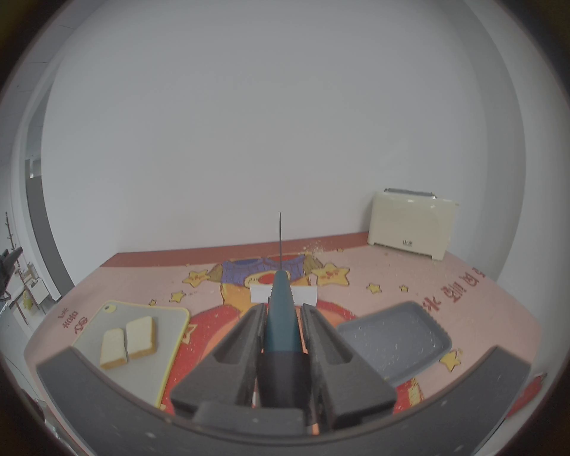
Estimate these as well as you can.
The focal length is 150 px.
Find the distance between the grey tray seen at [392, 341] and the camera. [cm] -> 15.3
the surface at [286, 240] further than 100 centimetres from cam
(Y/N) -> N
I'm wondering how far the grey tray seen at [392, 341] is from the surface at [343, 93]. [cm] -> 58.7
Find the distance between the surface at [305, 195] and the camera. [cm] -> 44.8
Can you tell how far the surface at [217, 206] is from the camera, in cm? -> 43.3
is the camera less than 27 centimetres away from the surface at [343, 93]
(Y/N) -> N
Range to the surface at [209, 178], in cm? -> 40.3
